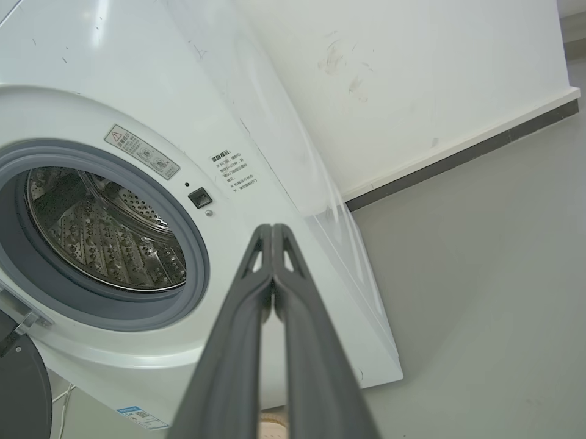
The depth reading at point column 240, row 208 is 34 centimetres.
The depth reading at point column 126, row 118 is 30 centimetres.
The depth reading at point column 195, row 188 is 35 centimetres.
